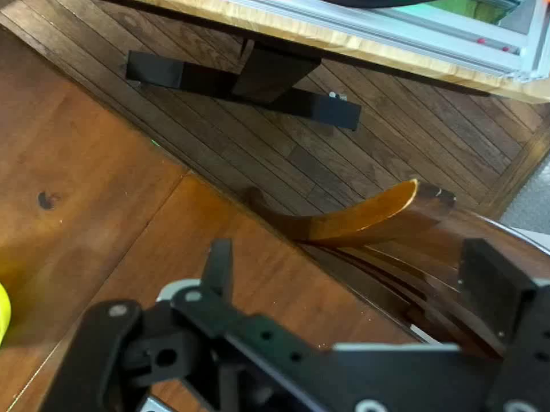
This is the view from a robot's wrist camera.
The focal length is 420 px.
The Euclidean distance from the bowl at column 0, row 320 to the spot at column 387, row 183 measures forty-six inches.
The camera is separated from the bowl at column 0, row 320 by sixteen inches.
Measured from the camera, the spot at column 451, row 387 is three inches away.
